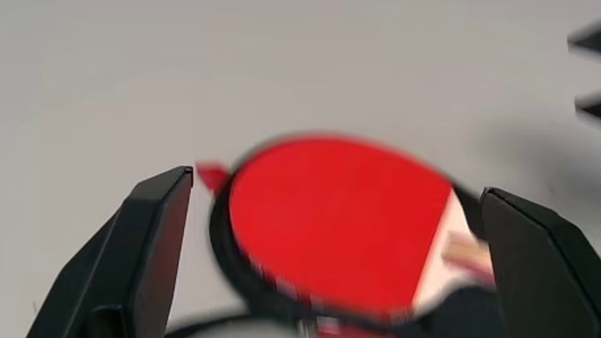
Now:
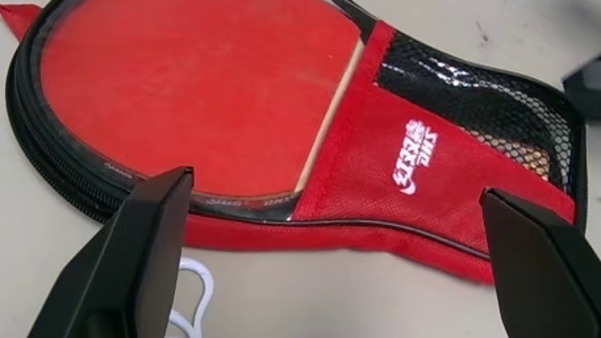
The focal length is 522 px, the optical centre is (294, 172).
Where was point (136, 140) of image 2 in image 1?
[300, 268]
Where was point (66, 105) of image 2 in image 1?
[252, 241]
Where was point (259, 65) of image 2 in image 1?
[382, 216]
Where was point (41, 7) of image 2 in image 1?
[227, 168]
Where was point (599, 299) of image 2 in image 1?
on the gripper
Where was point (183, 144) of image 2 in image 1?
[332, 272]
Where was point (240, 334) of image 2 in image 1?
out of view
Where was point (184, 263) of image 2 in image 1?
out of view
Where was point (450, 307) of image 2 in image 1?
out of view
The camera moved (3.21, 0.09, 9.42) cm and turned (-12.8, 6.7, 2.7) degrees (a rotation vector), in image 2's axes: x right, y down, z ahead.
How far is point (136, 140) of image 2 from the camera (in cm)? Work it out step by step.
In image 1: (300, 268)
Lens distortion: small
Without the rotation = (300, 268) rotated by (12.8, -6.7, -2.7) degrees = (241, 151)
Disparity in x = 241 - 136 = 105 px
Pixels from centre = 241 - 294 = -53 px
Depth = (focal length · move right - pixels from centre · move ahead) / disparity = (522 · 3.21 - (-53) · 9.42) / 105 = (1675.62 - (-499.26)) / 105 = 2174.88 / 105 = 20.7 cm
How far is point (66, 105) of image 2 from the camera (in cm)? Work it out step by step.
In image 1: (252, 241)
Lens distortion: small
Without the rotation = (252, 241) rotated by (12.8, -6.7, -2.7) degrees = (190, 127)
Disparity in x = 190 - 66 = 124 px
Pixels from centre = 190 - 294 = -104 px
Depth = (focal length · move right - pixels from centre · move ahead) / disparity = (522 · 3.21 - (-104) · 9.42) / 124 = (1675.62 - (-979.68)) / 124 = 2655.3 / 124 = 21.4 cm
